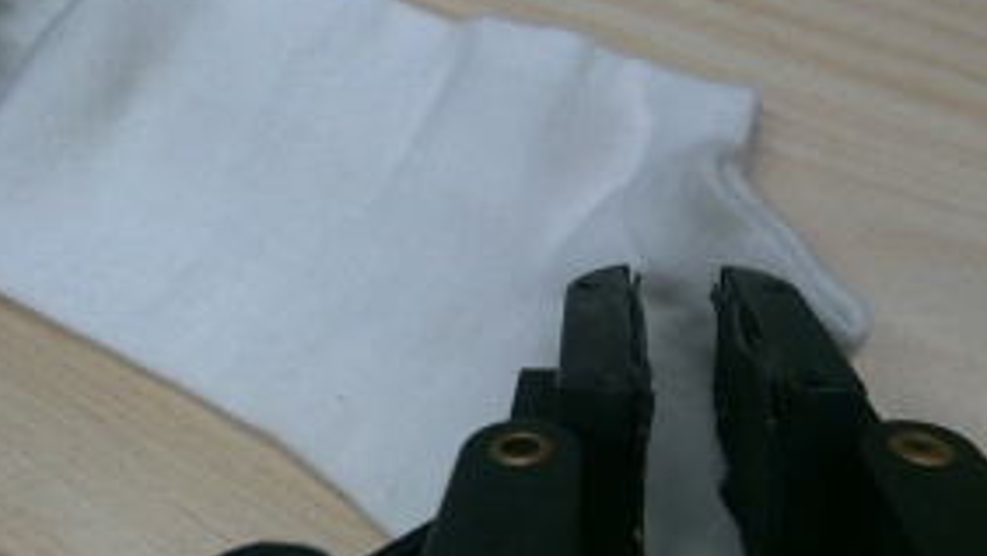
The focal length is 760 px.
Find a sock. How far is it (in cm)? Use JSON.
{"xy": [292, 180], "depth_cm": 13.5}
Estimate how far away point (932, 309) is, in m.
0.117
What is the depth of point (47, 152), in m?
0.139
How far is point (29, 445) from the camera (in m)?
0.119
